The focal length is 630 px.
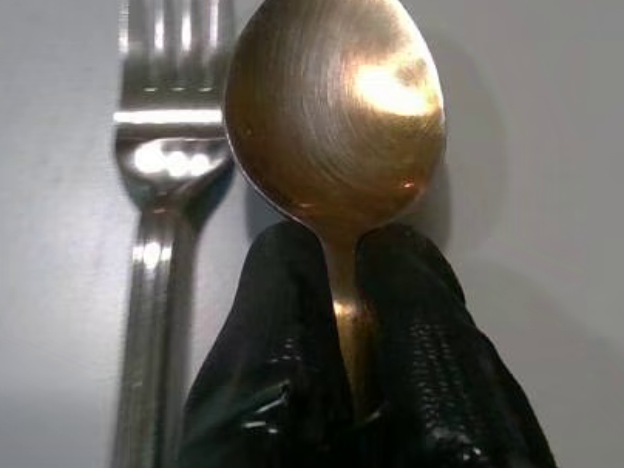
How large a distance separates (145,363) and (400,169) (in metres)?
0.054

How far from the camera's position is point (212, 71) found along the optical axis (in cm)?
12.2

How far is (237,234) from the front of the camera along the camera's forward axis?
11.9cm

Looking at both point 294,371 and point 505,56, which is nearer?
point 294,371

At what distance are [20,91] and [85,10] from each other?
0.082 ft

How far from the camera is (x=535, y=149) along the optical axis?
0.420ft

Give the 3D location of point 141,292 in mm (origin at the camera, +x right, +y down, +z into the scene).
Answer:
(-30, 10, 110)

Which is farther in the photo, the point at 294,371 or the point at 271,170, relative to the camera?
the point at 271,170

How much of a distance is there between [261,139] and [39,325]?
5.1cm

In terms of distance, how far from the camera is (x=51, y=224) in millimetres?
116

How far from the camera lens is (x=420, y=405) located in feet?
0.209

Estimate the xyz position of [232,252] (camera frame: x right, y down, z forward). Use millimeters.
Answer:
(-15, 3, 118)

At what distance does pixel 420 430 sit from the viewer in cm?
6.2

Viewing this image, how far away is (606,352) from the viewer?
0.111 m

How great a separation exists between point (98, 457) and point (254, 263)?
0.043m

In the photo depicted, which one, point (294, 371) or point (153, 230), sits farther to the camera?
point (153, 230)

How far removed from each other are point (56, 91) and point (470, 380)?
0.338 feet

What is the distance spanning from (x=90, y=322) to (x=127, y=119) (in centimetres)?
3.8

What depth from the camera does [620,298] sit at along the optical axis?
0.379 feet

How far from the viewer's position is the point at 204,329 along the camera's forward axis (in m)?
0.112

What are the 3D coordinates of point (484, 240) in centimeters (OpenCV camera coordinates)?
(3.3, 0.1, 12.1)
